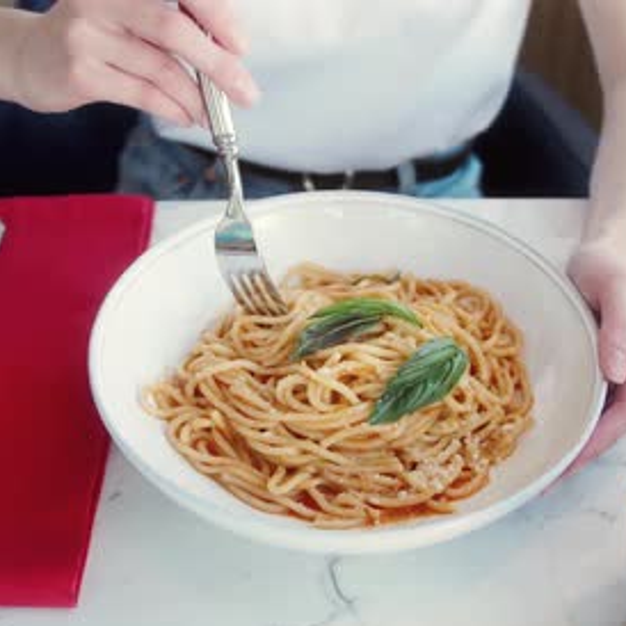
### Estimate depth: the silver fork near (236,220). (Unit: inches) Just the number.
32.1

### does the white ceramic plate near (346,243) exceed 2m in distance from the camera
No

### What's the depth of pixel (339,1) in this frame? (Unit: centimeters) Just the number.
98.3

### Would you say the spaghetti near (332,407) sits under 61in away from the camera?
Yes

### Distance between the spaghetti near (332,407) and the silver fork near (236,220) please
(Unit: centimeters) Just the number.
12.0

